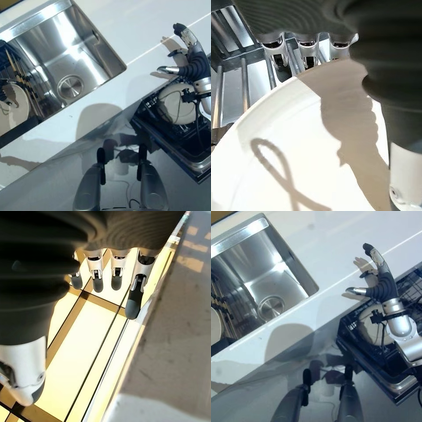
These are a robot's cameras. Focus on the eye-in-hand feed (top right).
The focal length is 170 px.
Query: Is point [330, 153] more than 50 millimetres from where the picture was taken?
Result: yes
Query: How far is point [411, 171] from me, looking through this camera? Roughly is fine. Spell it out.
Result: fifty-seven millimetres
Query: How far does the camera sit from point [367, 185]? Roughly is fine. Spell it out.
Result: one hundred four millimetres
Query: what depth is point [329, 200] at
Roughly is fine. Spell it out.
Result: one hundred two millimetres
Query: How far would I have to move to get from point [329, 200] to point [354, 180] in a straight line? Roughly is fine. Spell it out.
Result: twenty millimetres
